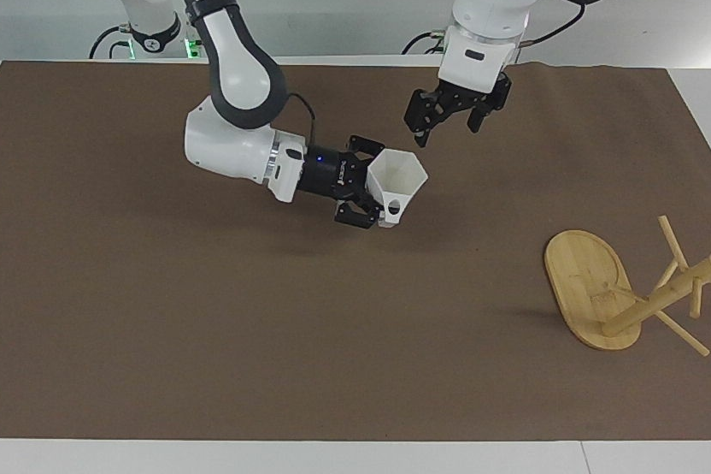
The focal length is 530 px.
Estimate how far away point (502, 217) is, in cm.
100.7
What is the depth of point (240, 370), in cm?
83.7
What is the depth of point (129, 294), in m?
0.904
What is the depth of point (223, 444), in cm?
77.5
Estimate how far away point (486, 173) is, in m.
1.068
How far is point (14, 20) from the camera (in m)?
1.861
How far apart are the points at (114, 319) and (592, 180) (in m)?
0.939
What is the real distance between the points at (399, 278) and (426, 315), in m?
0.078
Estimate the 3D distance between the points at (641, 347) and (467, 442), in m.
0.343
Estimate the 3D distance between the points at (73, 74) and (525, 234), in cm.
103.2
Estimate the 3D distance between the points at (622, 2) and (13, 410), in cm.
214.6
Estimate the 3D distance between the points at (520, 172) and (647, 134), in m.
0.323
